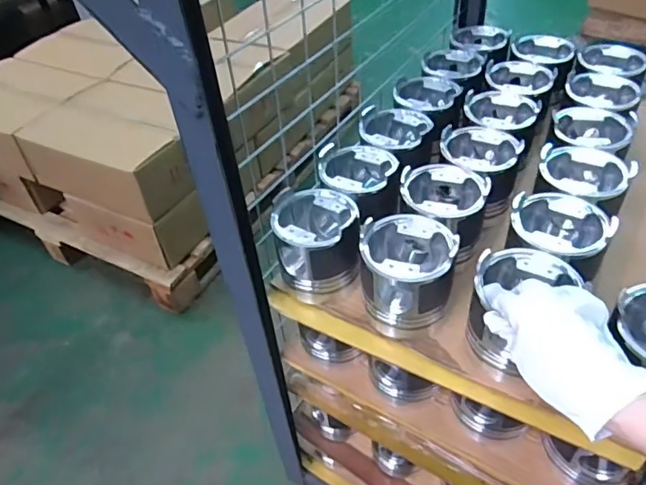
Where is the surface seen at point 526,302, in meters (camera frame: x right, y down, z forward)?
(0.171, 0.051, 0.441)

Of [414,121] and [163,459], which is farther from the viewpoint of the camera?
[163,459]

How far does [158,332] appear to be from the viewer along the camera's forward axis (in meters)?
1.43

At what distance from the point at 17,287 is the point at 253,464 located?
0.93 m

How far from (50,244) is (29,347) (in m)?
0.34

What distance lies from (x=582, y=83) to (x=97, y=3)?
0.69 meters

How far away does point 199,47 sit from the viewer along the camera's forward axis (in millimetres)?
405

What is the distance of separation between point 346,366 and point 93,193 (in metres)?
0.98

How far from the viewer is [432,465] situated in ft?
2.39

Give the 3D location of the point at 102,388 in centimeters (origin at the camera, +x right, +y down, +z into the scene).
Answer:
(-56.4, 37.3, 132.8)

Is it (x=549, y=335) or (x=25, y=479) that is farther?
(x=25, y=479)

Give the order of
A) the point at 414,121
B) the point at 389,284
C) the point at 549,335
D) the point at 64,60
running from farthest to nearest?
the point at 64,60, the point at 414,121, the point at 389,284, the point at 549,335

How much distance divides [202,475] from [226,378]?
231 millimetres

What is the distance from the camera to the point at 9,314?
148.4 centimetres

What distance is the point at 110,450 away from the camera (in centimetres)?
122.9

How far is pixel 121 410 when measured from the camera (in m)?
1.29

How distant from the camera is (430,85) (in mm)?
789

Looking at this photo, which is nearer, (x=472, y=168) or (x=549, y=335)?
(x=549, y=335)

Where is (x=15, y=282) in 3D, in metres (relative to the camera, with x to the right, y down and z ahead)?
(-0.924, 0.121, 1.559)

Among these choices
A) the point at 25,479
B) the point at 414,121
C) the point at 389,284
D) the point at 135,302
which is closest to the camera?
the point at 389,284

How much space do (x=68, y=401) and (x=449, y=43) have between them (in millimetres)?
1205

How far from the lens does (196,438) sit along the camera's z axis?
4.015ft

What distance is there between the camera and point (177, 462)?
119.4cm
